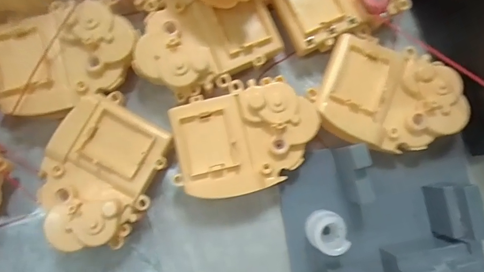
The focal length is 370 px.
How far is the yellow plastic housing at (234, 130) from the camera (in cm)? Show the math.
Edges: (170, 121), (320, 121)
Physical size ≈ 10.3 cm
Size in the image = 320 - 170 = 150 px
Distance = focal length × physical size / size in the image = 370 × 10.3 / 150 = 25.4 cm
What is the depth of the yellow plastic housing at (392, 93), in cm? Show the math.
Edges: (323, 78), (469, 119)
Physical size ≈ 10.5 cm
Size in the image = √((469 - 323)² + (119 - 78)²) = 152 px
Distance = focal length × physical size / size in the image = 370 × 10.5 / 152 = 25.6 cm
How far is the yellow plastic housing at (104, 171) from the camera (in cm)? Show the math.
Edges: (114, 91), (114, 248)
Physical size ≈ 10.7 cm
Size in the image = 248 - 91 = 157 px
Distance = focal length × physical size / size in the image = 370 × 10.7 / 157 = 25.2 cm
